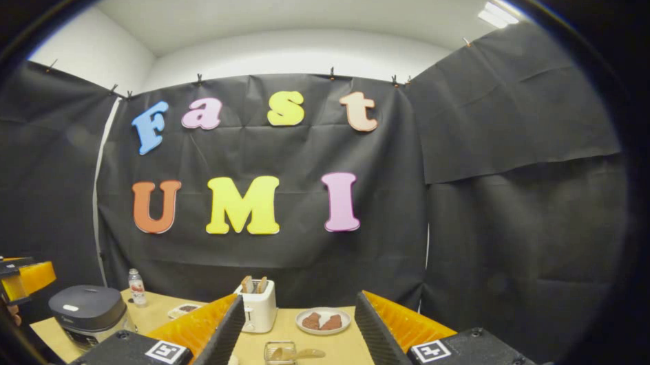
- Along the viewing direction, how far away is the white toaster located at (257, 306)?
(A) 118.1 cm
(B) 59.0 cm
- B
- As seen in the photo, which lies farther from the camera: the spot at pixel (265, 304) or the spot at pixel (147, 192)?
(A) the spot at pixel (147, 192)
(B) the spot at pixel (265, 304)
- A
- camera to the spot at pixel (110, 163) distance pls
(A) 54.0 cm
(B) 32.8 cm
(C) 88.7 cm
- C
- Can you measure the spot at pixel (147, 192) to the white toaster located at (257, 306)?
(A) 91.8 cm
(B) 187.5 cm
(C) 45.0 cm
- A
